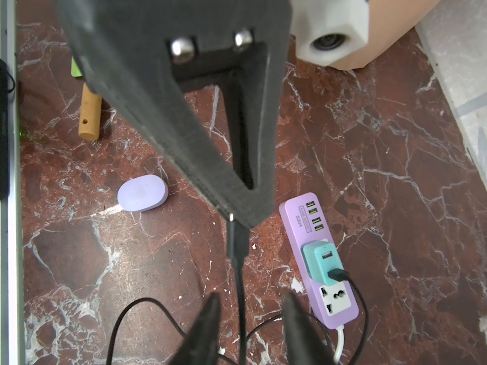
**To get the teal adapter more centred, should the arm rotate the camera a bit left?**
no

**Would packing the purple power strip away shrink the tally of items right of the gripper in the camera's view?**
yes

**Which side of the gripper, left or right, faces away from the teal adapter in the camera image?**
left

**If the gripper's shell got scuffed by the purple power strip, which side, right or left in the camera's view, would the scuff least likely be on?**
left

